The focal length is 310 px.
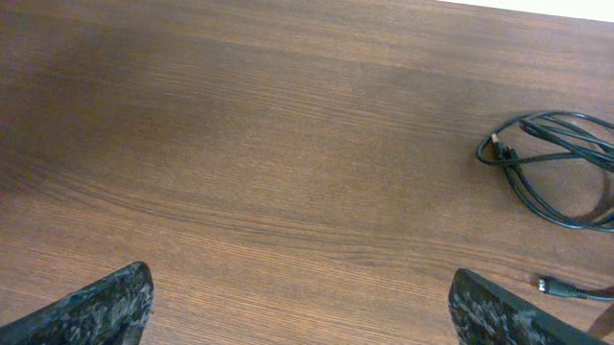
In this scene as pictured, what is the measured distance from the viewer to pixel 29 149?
0.390 metres

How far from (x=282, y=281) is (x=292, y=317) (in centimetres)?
3.7

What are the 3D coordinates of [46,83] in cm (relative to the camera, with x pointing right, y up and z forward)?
(-36.6, 12.5, 43.2)

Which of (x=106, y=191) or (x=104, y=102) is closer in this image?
(x=106, y=191)

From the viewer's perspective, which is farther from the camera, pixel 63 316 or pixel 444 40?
pixel 444 40

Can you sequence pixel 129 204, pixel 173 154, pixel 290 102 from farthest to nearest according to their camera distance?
pixel 290 102, pixel 173 154, pixel 129 204

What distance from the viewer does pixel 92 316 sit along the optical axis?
0.068m

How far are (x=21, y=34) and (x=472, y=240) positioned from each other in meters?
0.691

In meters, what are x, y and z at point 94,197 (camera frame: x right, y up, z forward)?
(-0.252, -0.030, 0.365)

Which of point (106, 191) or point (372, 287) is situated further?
point (106, 191)

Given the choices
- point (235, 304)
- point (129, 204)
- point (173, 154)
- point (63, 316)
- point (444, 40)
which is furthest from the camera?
point (444, 40)

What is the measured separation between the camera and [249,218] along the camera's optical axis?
1.160ft

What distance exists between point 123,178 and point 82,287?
0.125 meters

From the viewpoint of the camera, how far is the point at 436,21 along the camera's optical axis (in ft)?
1.540

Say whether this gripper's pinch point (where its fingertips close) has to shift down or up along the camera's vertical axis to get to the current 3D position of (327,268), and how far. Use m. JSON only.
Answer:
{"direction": "down", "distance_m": 0.068}

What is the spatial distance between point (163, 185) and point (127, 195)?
0.043m

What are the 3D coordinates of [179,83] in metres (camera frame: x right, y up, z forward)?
(-0.177, 0.123, 0.429)

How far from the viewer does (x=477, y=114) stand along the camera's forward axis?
40.4cm

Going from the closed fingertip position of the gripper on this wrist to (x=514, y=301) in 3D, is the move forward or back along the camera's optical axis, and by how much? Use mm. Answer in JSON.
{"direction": "back", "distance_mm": 24}

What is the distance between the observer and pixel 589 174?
370 mm

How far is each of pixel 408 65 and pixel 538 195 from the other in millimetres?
232

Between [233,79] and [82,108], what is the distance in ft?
0.677

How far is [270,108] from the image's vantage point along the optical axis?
0.411 meters

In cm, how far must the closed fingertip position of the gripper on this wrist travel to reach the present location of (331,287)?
24.6

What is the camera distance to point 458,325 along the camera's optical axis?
92 mm

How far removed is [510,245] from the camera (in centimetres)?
33.8

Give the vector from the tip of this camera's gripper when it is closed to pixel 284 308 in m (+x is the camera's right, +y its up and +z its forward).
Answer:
(-0.023, -0.104, 0.221)
